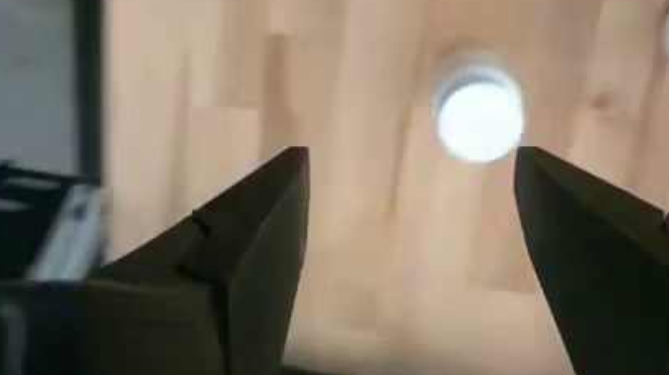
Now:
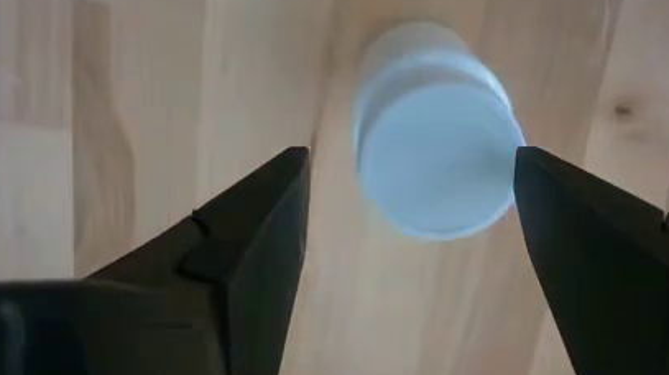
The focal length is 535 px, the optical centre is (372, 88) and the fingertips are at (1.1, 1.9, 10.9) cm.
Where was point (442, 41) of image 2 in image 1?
[484, 59]
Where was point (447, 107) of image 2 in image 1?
[486, 98]
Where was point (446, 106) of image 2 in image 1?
[485, 97]
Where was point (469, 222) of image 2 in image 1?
[498, 148]
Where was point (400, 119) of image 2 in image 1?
[458, 104]
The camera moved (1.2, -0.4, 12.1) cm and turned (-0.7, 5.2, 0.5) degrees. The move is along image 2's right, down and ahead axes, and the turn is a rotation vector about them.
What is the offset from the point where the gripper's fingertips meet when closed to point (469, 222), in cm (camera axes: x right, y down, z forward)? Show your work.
Match in image 1: (498, 148)
Lens distortion: small
Corrected for the turn = (498, 148) rotated by (0.7, -5.2, -0.5) degrees = (448, 140)
Shift in y = 140 - 222 = -82 px
Pixels from centre = 140 - 88 = 52 px
Depth = (focal length * move down - pixels from centre * move ahead) / shift = (535 * (-0.4) - 52 * 12.1) / (-82) = (-214 - 629.2) / (-82) = -843.2 / (-82) = 10.3 cm
Right of the camera = (x - centre x) * depth / focal length = (469 - 372) * 10.3 / 535 = 1.9 cm
Down from the camera = (y - centre y) * depth / focal length = (222 - 88) * 10.3 / 535 = 2.6 cm
Offset = (right, down, depth) - fingertips = (1.9, 2.6, 10.3) - (1.1, 1.9, 10.9) = (0.8, 0.7, -0.6) cm
Is that point where the fingertips would close? yes
